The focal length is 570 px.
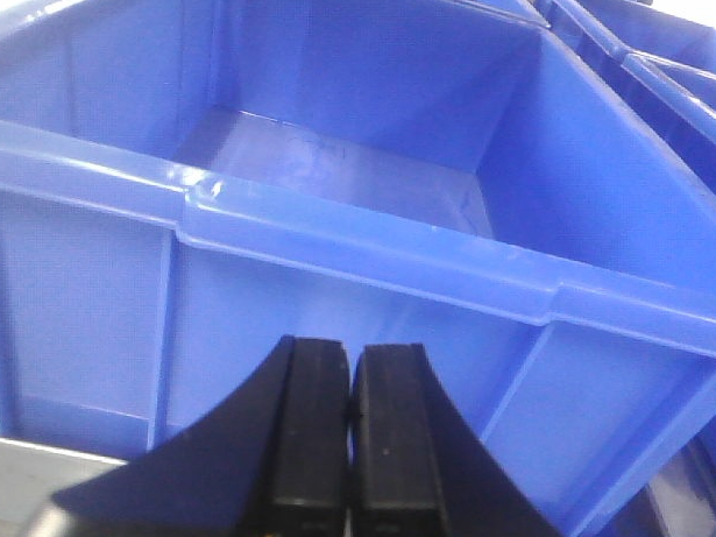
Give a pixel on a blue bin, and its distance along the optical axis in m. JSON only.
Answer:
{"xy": [371, 240], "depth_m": 0.181}

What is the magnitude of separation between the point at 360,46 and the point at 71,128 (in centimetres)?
35.0

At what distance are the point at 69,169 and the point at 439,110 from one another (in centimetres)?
49.7

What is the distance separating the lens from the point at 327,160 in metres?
0.589

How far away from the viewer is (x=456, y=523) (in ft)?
0.227

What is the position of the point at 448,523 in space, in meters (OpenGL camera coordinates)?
(0.011, -0.030, -0.069)

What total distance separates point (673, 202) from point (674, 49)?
0.781m

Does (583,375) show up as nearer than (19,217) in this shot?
No

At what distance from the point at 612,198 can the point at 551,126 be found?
141mm

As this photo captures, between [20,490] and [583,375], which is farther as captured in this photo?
[20,490]

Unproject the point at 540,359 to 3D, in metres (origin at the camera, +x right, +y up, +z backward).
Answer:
(0.069, -0.034, -0.221)

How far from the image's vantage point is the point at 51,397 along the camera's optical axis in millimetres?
251

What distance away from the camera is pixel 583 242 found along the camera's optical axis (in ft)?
1.246

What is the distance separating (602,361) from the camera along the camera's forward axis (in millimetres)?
220

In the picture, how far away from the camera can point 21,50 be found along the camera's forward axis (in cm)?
24.3

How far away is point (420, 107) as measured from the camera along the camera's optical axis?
615mm

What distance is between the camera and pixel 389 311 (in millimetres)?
205

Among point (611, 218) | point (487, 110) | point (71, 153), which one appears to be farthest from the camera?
point (487, 110)
